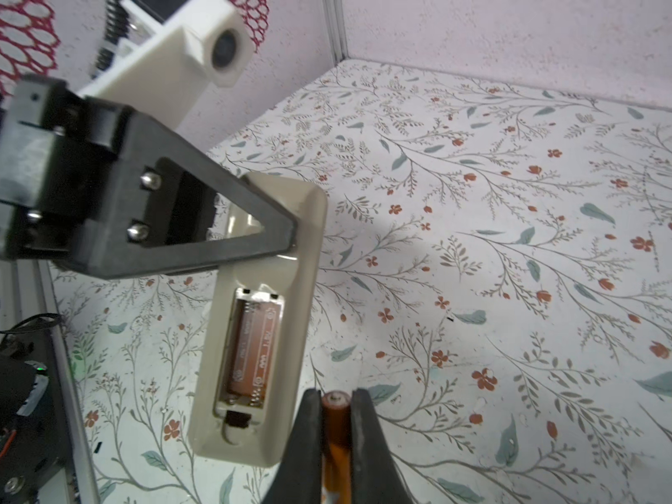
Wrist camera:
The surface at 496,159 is 0.0 centimeters above the table.
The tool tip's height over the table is 15.4 centimeters.
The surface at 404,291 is 0.0 centimeters above the table.
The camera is 25.6 centimeters above the table.
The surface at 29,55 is 20.1 centimeters above the table.
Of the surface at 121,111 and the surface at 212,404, the surface at 121,111 is higher.
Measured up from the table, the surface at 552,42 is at 4.2 centimeters.
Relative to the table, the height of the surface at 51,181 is 21.5 centimeters.
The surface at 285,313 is 14.2 centimeters above the table.
